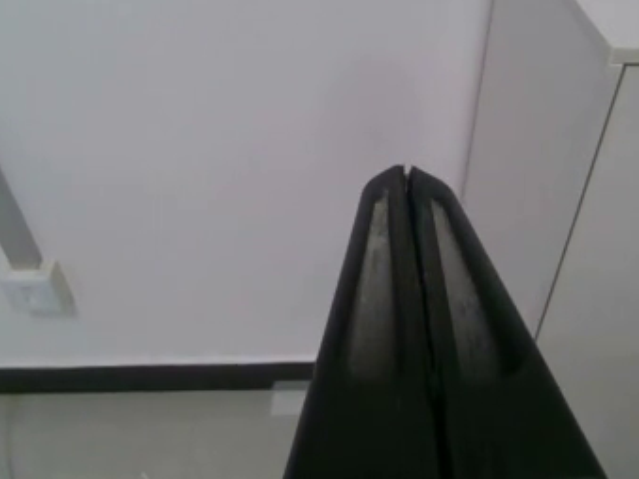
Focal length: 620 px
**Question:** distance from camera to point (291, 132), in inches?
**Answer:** 28.2 in.

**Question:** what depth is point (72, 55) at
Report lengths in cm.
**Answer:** 64.9 cm.

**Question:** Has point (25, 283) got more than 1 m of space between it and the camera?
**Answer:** No.

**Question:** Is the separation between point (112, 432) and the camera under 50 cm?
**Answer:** No.

